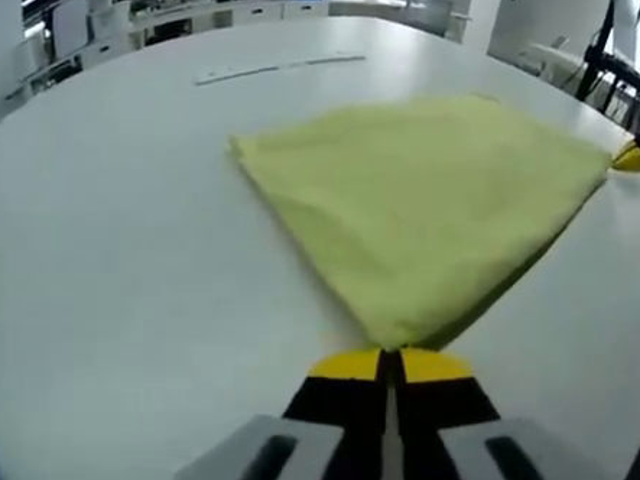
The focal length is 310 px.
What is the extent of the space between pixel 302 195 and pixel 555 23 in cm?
496.2

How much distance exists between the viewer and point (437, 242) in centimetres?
17.0

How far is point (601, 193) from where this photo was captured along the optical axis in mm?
212

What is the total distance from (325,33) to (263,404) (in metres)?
0.79

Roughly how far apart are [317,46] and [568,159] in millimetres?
497

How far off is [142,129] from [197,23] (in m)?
4.71

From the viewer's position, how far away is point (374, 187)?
8.10 inches

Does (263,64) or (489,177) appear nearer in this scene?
(489,177)

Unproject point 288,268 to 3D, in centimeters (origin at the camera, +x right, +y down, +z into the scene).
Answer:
(-1.7, 1.5, 16.4)

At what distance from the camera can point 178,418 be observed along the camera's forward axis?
0.354 ft

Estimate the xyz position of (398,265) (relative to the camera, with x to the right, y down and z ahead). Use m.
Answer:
(0.041, 0.014, 0.159)

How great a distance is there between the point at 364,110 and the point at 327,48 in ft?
1.10

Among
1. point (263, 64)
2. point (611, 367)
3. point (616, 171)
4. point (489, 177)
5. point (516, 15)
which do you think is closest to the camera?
point (611, 367)

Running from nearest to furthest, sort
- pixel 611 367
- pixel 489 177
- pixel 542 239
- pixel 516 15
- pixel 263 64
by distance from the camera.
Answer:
1. pixel 611 367
2. pixel 542 239
3. pixel 489 177
4. pixel 263 64
5. pixel 516 15

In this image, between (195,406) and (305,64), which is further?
(305,64)

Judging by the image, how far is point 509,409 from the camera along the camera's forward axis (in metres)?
0.10

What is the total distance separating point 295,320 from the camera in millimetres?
143

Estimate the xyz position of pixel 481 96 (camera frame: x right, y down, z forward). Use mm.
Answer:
(227, -211, 362)

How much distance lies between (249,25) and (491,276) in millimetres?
1012

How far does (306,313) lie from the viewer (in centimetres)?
14.5

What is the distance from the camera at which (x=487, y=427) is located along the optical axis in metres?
0.06

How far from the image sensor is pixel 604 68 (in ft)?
1.48

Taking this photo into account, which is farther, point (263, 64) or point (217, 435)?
point (263, 64)
